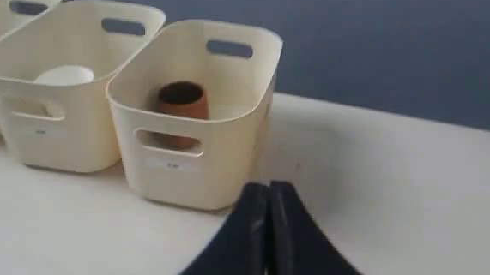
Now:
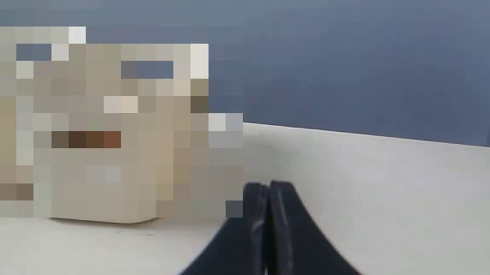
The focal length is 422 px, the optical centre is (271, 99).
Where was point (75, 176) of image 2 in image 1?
[162, 171]
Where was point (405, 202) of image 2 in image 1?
[457, 203]
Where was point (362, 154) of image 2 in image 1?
[420, 144]
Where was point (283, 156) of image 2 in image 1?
[342, 142]
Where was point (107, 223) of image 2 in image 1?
[188, 206]
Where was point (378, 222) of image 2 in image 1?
[427, 223]
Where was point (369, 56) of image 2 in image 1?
[439, 25]
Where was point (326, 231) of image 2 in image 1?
[378, 230]
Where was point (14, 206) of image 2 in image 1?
[112, 183]
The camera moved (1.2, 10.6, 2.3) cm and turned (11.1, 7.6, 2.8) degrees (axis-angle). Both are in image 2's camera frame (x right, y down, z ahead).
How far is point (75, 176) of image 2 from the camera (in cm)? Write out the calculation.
Match in image 1: (162, 171)
Lens distortion: small
Corrected for the turn = (162, 171) rotated by (-11.1, -7.6, -2.8) degrees = (98, 272)
Shift in y = 272 − 176 = 96 px
Pixels from centre = 272 − 99 = 173 px
Depth = (focal length × move down − pixels from centre × move ahead) / shift = (422 × 10.6 − 173 × 2.3) / 96 = (4473.2 − 397.9) / 96 = 4075.3 / 96 = 42.5 cm
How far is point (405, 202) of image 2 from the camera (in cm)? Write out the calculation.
Match in image 1: (457, 203)
Lens distortion: small
Corrected for the turn = (457, 203) rotated by (-11.1, -7.6, -2.8) degrees = (410, 279)
Shift in y = 279 − 202 = 77 px
Pixels from centre = 279 − 99 = 180 px
Depth = (focal length × move down − pixels from centre × move ahead) / shift = (422 × 10.6 − 180 × 2.3) / 77 = (4473.2 − 414) / 77 = 4059.2 / 77 = 52.7 cm
